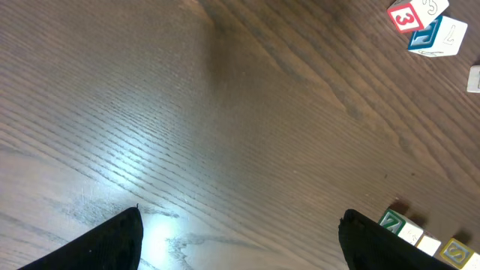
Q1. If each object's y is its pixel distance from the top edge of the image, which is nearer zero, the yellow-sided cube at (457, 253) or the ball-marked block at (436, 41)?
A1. The ball-marked block.

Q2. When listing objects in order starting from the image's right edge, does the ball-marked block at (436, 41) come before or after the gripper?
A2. Before.

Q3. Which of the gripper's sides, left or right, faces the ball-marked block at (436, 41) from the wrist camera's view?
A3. Right.

